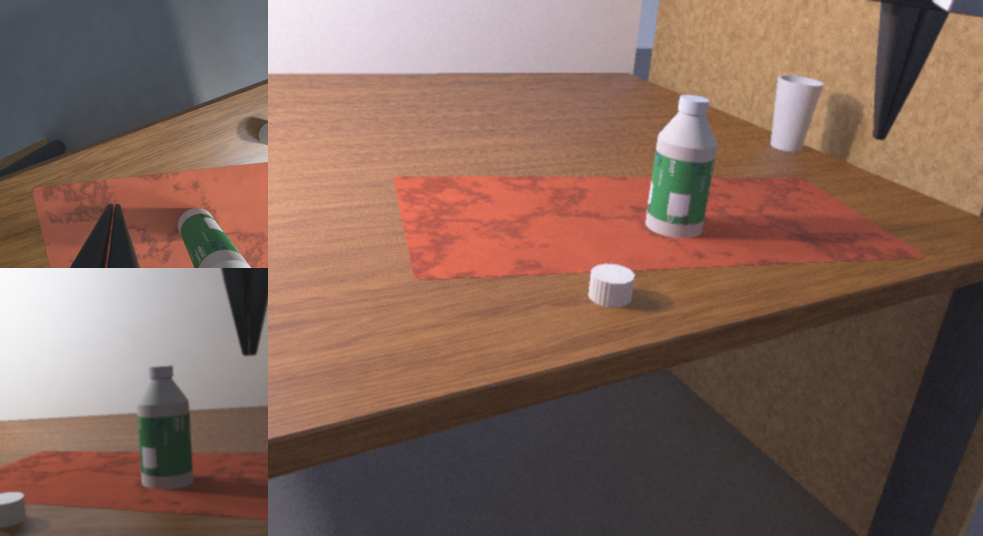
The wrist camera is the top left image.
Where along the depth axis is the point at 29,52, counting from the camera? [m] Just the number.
0.824
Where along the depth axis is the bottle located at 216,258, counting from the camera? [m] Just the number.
0.209
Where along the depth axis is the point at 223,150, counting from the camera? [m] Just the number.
0.283
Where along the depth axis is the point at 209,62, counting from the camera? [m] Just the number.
0.882
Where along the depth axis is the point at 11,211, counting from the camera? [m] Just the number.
0.283
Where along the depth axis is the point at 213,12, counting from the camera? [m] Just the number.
0.838
